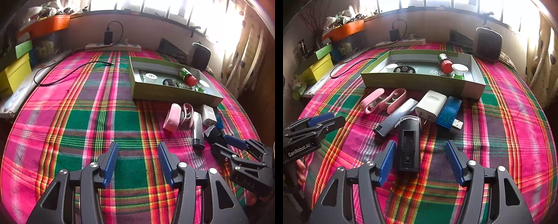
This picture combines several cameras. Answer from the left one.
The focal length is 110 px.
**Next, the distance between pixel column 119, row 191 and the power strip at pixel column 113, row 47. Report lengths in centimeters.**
48.8cm.

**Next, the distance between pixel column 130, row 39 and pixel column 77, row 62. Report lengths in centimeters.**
32.9cm.

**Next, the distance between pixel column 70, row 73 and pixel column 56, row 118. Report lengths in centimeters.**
13.7cm.

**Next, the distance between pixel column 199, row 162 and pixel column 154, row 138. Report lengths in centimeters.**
7.9cm.

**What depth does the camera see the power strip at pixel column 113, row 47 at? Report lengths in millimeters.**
384mm.

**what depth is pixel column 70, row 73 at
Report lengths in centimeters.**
21.0cm.

